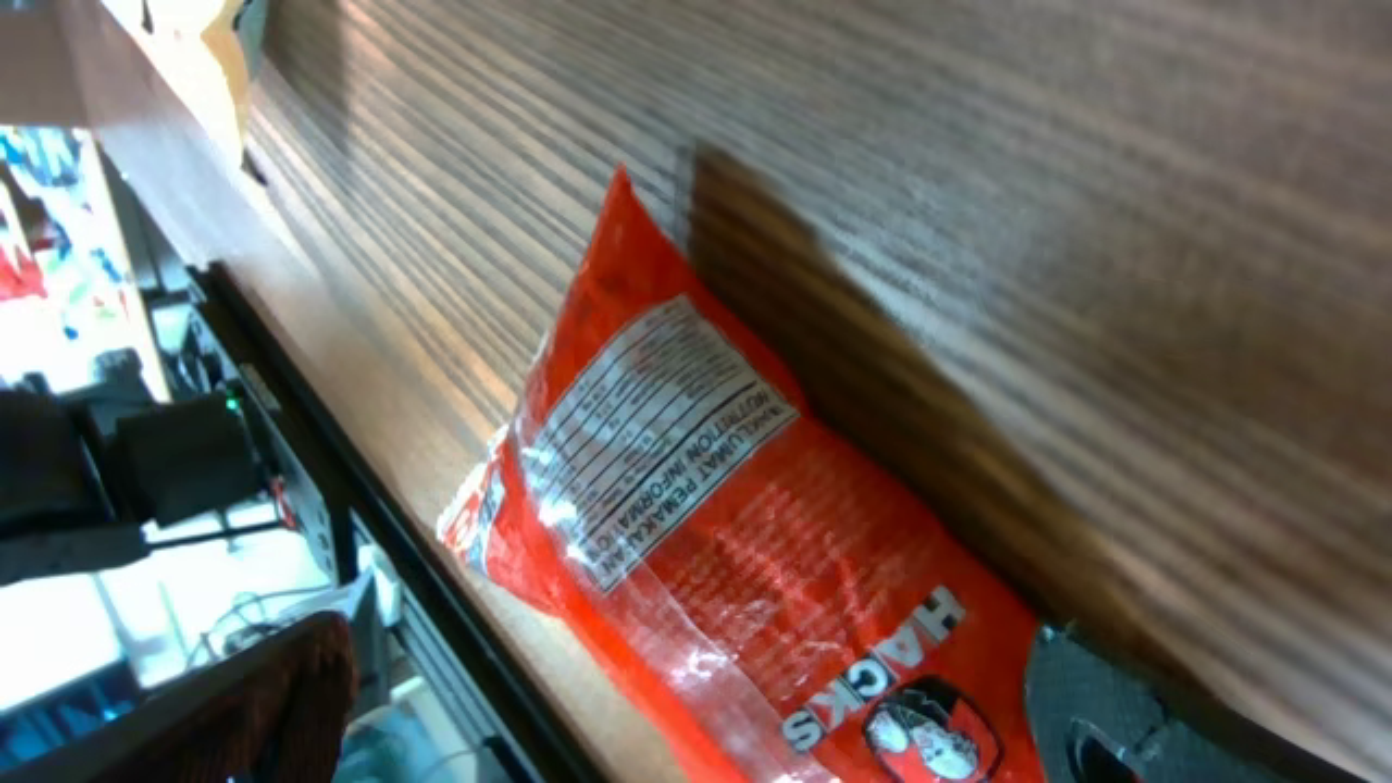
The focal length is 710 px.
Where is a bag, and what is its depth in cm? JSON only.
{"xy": [718, 544], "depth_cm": 11.0}
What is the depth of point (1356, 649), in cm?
8.3
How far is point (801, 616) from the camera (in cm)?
10.6
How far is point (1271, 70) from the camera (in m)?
0.073
